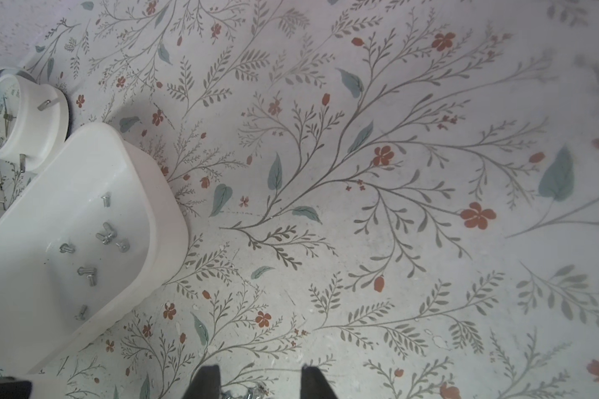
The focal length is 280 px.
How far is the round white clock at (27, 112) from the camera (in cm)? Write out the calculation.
True size ~ 10.0 cm
Endpoints: (5, 160), (41, 85)
Size in the image = sqrt((41 - 5)**2 + (160 - 85)**2) = 83 px
Depth = focal length * true size / size in the image = 280 * 10.0 / 83 = 33.7 cm
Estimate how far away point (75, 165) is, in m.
0.301
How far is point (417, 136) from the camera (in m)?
0.217
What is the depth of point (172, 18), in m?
0.327
